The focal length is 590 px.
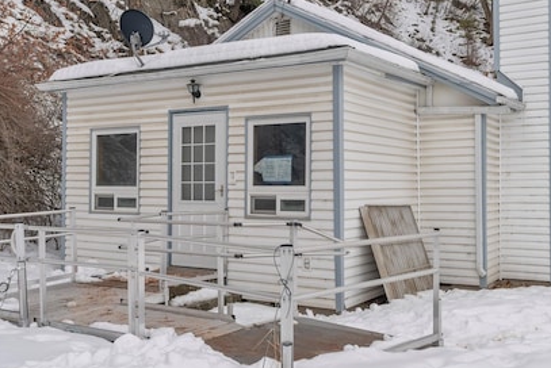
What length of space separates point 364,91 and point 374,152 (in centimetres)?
87

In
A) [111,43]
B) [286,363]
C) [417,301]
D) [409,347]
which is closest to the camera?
[286,363]

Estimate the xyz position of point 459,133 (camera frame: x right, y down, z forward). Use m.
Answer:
(2.87, -0.79, 8.98)

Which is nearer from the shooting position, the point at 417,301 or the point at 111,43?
the point at 417,301

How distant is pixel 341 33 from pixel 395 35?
75.5 feet

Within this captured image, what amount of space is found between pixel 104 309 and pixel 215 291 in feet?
4.15

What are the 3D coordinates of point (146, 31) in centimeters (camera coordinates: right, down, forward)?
(-203, -243, 966)

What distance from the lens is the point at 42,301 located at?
21.0 feet

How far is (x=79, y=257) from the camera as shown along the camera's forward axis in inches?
405

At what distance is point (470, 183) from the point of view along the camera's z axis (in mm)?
8966

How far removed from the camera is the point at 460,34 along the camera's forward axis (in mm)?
31312

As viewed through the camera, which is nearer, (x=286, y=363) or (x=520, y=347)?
(x=286, y=363)

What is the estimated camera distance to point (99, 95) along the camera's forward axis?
32.8 ft

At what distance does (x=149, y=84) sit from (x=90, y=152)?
1708 millimetres

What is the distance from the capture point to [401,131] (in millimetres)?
8902

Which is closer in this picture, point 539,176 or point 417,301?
point 417,301

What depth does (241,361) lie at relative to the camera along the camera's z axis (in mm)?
4796

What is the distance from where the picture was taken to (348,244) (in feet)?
16.4

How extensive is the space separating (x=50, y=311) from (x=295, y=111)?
375cm

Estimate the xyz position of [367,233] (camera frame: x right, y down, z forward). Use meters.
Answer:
(1.23, 0.66, 7.79)

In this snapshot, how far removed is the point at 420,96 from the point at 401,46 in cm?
128

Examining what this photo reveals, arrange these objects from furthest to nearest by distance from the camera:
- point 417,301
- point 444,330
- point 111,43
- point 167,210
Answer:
point 111,43
point 167,210
point 417,301
point 444,330

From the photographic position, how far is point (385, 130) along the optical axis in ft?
27.8
